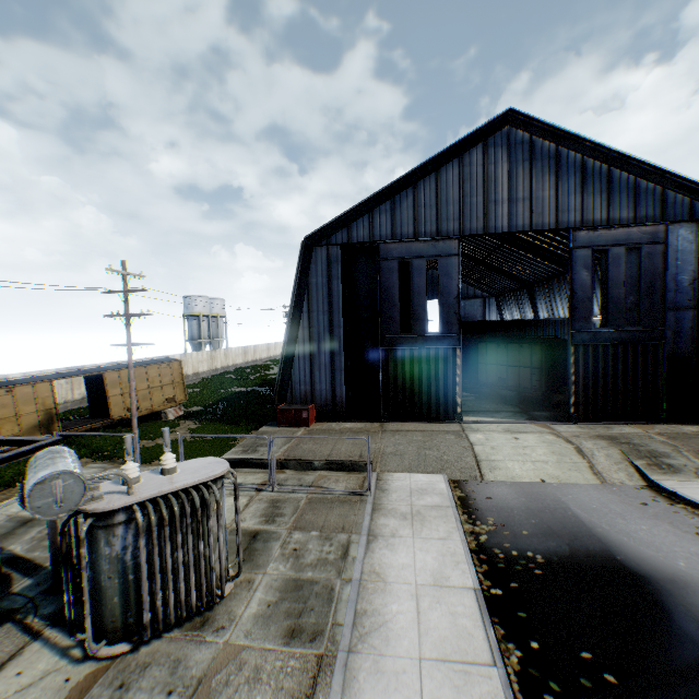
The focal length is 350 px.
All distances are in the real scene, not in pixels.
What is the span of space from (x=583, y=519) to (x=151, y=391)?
996 inches

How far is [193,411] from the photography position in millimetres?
28047

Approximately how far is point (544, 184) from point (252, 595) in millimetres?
22160

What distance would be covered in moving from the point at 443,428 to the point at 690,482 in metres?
9.67

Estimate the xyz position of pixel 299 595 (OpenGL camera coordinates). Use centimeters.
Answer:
(-114, -566, -803)

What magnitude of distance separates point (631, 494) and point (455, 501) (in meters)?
6.43

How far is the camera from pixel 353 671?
6.22 metres

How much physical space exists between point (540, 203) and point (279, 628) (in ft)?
70.5

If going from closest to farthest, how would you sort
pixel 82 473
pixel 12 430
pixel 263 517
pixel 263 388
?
1. pixel 82 473
2. pixel 263 517
3. pixel 12 430
4. pixel 263 388

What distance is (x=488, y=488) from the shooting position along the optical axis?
43.9 feet

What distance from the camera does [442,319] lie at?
19875 millimetres

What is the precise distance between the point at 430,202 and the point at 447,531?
54.7ft

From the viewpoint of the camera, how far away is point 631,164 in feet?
59.5

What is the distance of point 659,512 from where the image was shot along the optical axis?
11359 millimetres

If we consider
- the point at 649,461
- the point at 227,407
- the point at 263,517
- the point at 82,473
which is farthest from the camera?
the point at 227,407

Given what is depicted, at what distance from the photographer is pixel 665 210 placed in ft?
59.3

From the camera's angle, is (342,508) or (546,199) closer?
(342,508)

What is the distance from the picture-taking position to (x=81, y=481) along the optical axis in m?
6.02

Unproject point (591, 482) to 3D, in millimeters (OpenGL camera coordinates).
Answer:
(9420, -5167, -13609)

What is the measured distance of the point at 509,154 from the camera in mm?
18984

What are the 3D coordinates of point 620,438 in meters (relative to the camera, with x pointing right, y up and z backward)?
(12.84, -4.21, -16.53)

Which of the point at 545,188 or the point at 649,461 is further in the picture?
the point at 545,188

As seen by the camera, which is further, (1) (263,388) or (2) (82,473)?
(1) (263,388)
